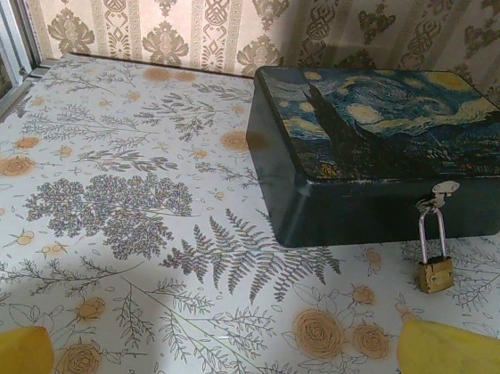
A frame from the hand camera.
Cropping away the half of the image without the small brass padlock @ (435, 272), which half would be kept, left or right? Right.
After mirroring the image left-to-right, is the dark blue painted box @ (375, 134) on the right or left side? Left.
